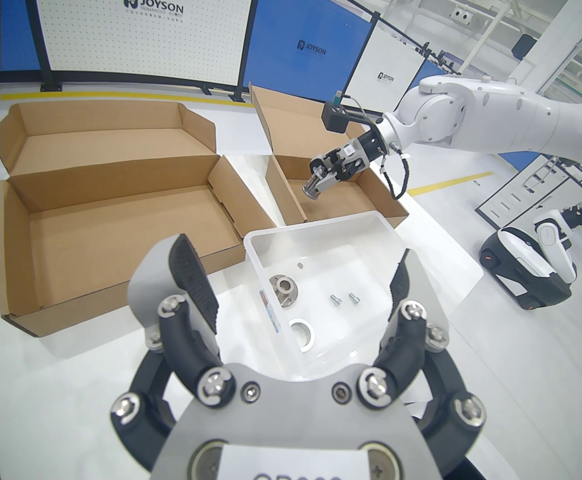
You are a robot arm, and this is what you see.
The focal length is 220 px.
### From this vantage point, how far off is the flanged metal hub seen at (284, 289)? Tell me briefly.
I'd estimate 39 cm.

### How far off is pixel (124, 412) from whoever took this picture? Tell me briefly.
7 cm.

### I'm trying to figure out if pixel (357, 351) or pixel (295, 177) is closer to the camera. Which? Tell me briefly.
I'd say pixel (357, 351).

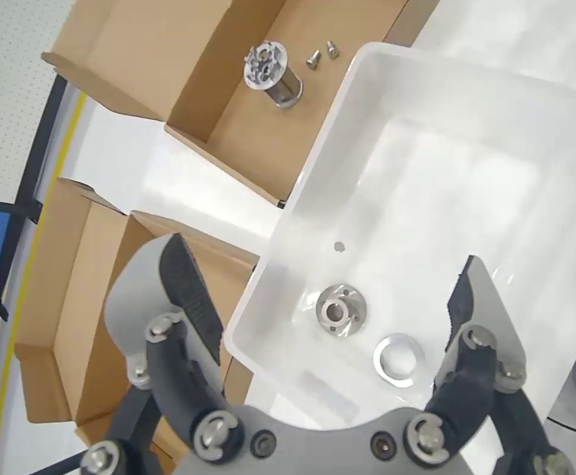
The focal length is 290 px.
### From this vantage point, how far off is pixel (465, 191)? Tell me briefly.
I'd estimate 27 cm.

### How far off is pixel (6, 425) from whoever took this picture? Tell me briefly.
220 cm.

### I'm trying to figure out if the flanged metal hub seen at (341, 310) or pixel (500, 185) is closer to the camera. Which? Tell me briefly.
I'd say pixel (500, 185).

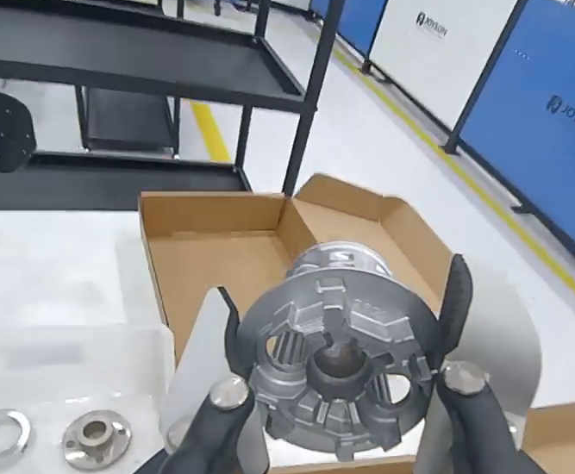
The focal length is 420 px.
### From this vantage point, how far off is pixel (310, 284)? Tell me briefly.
I'd estimate 11 cm.

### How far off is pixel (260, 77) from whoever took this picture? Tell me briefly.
83 cm.

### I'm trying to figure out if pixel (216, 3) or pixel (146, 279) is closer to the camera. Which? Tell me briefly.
I'd say pixel (146, 279).

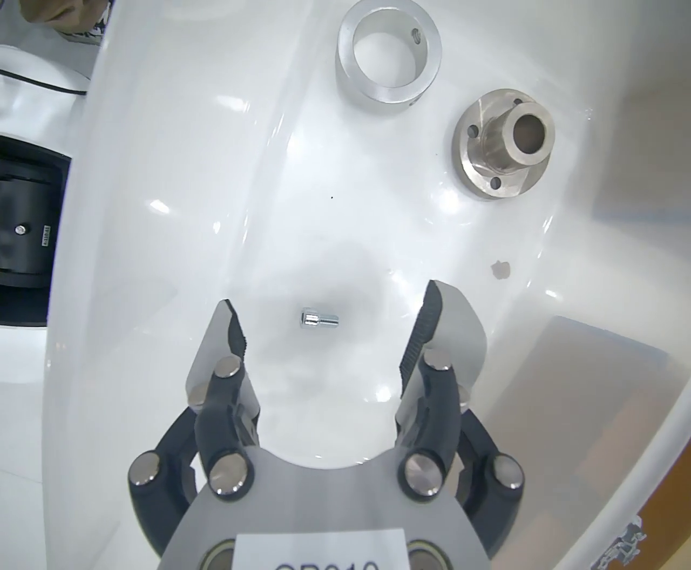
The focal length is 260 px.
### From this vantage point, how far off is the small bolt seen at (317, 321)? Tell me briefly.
I'd estimate 16 cm.

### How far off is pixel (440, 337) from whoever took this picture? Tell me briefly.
9 cm.

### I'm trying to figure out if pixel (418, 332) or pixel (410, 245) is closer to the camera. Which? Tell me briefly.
I'd say pixel (418, 332).

